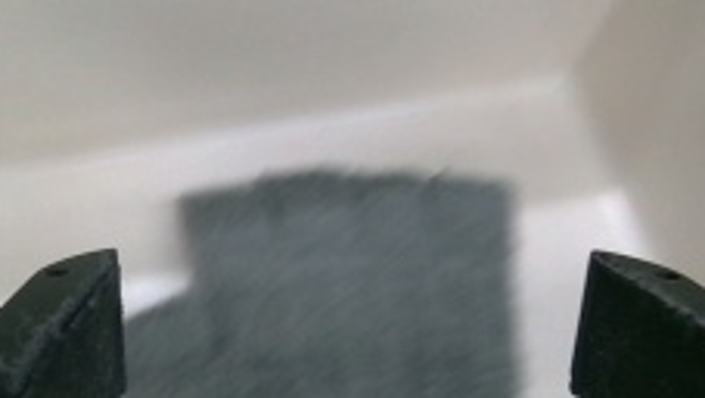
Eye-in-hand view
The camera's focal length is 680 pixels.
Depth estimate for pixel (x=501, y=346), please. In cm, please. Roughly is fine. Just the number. 21
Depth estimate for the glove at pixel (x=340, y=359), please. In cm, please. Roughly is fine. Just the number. 20
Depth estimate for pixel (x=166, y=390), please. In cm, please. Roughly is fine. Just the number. 19
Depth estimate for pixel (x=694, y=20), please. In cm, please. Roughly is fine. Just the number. 19
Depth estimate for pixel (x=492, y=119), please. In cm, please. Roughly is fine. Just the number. 24
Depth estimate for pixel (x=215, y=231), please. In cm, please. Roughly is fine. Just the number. 21
